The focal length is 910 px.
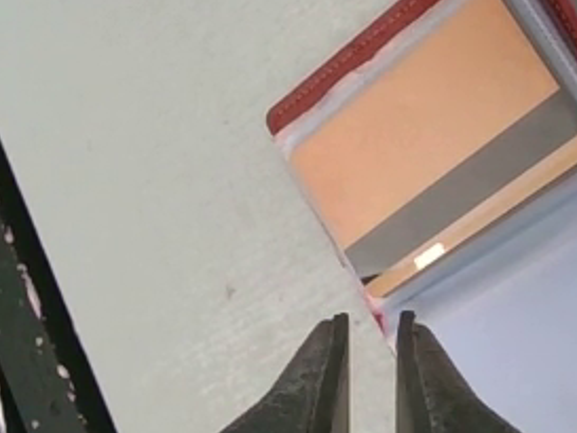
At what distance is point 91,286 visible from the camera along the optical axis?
0.38 m

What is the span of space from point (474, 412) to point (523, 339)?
0.16 meters

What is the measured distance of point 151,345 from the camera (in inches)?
14.18

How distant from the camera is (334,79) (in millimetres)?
288

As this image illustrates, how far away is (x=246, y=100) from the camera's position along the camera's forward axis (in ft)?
1.04

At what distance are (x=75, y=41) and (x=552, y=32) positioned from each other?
20.0 centimetres

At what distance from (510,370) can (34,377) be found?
22.9 cm

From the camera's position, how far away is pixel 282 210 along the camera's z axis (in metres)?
0.31

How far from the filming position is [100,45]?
35.8cm

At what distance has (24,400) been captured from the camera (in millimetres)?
410

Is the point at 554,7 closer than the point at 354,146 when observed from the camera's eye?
Yes

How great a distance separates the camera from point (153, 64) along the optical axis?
0.34 metres

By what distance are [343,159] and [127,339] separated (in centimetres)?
13.6

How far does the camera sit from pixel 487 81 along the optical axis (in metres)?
0.25

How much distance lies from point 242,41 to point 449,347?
12.7cm

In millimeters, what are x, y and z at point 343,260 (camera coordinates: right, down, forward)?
(19, 15, 299)

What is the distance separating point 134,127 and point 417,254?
0.442ft

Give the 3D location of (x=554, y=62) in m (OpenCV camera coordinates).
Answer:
(0.071, -0.041, 0.237)

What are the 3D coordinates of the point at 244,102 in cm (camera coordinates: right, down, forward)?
(-1.4, -3.9, 31.7)
